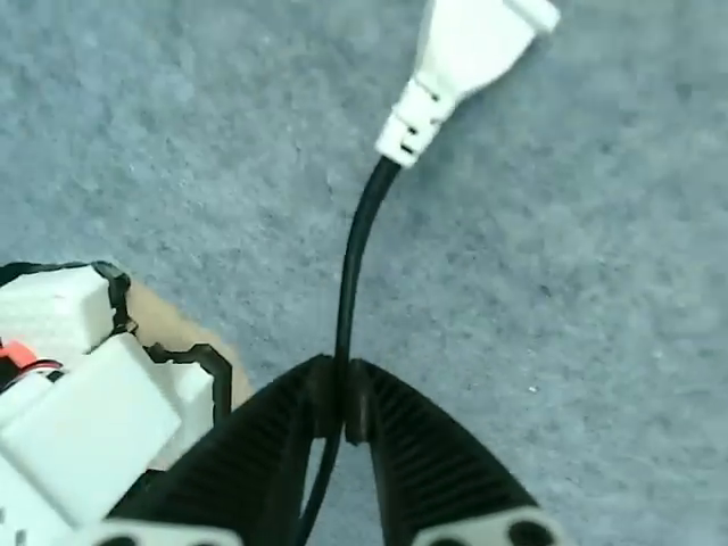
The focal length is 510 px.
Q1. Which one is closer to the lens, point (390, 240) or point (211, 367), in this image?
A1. Point (390, 240).

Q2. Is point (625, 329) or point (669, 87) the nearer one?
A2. Point (669, 87).

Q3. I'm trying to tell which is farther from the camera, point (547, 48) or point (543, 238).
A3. Point (543, 238).

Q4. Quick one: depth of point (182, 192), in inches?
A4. 6.6 inches.

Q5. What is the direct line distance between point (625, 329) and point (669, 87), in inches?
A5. 2.5 inches.

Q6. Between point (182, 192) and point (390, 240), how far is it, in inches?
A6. 2.8 inches.

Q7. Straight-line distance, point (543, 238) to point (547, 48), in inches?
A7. 1.8 inches.

